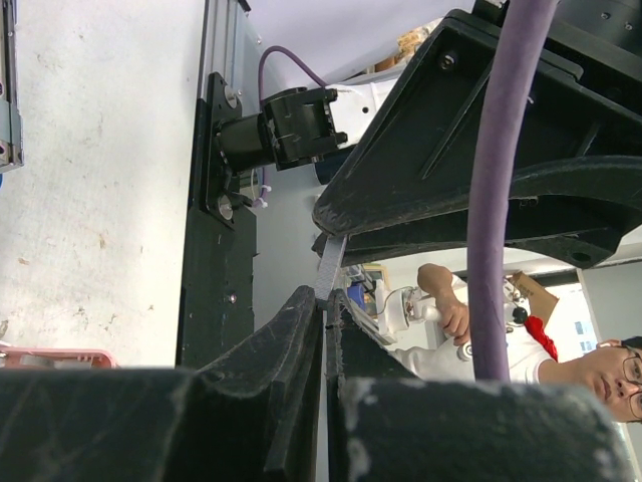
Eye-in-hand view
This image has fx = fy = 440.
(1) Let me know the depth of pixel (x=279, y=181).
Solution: 715 millimeters
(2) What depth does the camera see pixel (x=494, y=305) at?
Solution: 84 millimeters
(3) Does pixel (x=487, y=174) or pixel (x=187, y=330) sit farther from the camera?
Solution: pixel (x=187, y=330)
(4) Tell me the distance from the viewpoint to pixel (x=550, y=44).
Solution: 143 millimeters
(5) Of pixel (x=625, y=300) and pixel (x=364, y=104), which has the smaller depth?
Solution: pixel (x=364, y=104)
